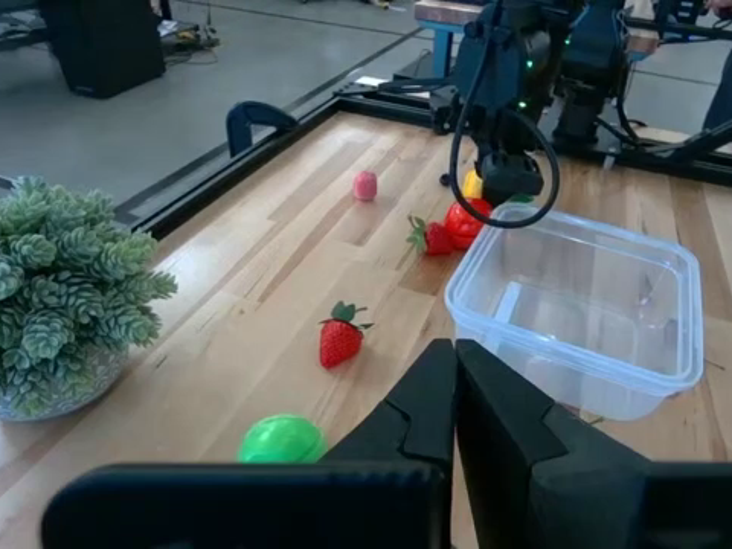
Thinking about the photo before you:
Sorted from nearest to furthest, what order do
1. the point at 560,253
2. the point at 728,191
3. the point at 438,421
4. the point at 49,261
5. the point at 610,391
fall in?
the point at 438,421 < the point at 49,261 < the point at 610,391 < the point at 560,253 < the point at 728,191

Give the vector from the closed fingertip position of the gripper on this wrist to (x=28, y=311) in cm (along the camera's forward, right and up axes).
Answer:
(16.2, -19.3, 0.1)

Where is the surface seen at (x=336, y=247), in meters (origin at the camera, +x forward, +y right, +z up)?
(0.496, -0.028, 0.026)

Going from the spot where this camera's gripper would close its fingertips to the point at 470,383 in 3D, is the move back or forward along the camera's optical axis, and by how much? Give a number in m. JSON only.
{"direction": "back", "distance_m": 0.024}

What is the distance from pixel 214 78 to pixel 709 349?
3822 mm

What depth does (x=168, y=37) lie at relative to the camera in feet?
12.540

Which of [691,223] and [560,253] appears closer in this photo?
[560,253]

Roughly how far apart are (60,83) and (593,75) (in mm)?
3845

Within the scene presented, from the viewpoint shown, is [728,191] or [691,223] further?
[728,191]

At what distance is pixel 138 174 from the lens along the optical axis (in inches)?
97.71

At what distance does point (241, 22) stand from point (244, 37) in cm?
59.1

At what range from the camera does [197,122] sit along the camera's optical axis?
298.6 centimetres

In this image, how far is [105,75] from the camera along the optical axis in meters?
3.250

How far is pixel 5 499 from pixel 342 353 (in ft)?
0.693

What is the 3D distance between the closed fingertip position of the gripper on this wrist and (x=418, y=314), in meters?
0.312

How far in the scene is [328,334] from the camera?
37.1 cm

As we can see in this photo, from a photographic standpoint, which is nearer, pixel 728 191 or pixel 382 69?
pixel 728 191

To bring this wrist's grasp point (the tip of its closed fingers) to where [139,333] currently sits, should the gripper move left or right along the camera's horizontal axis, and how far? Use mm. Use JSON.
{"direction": "left", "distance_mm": 149}

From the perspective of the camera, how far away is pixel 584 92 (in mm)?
646

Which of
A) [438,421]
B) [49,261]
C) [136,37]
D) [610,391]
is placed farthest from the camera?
[136,37]

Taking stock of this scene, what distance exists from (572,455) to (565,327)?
37.9 centimetres

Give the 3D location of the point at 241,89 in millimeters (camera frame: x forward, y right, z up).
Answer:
(3453, -832, 1256)

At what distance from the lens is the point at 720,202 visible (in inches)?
22.82

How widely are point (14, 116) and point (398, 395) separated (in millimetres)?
3673

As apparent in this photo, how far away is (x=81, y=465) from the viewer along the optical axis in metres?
0.313

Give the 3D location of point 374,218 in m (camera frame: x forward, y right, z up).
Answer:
(0.542, 0.011, 0.061)

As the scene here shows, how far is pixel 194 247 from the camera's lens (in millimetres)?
492
